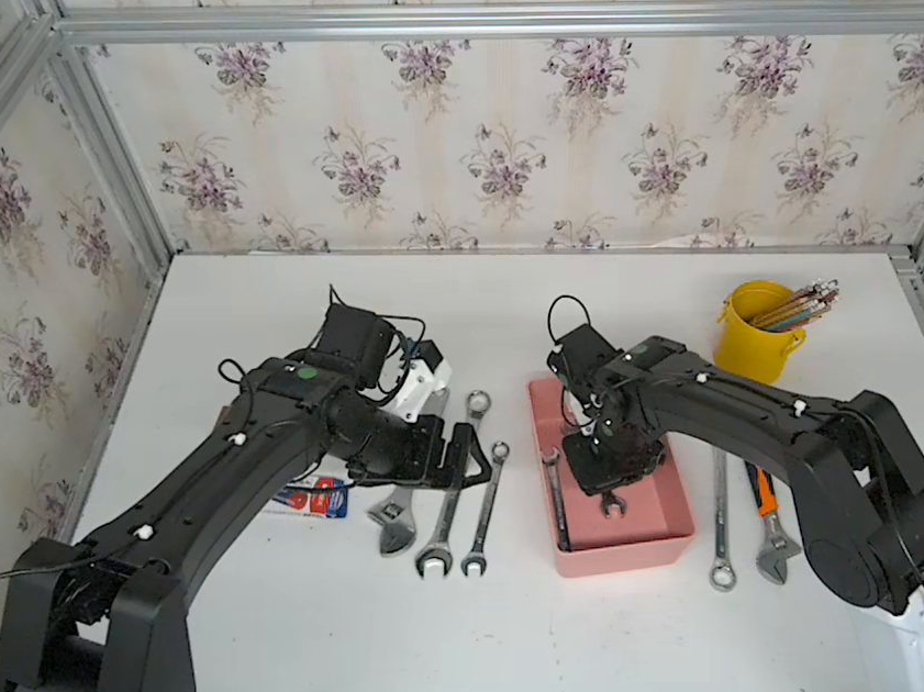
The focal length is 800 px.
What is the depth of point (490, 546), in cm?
93.9
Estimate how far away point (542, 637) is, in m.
0.87
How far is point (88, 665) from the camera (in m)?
0.46
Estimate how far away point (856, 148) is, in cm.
115.1
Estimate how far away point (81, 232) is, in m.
1.06
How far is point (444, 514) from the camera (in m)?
0.95
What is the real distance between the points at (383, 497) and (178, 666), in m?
0.51
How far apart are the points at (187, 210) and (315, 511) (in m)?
0.54
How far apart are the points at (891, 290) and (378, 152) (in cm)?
78.3
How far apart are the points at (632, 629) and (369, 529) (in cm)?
31.9
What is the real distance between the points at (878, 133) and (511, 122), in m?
0.52
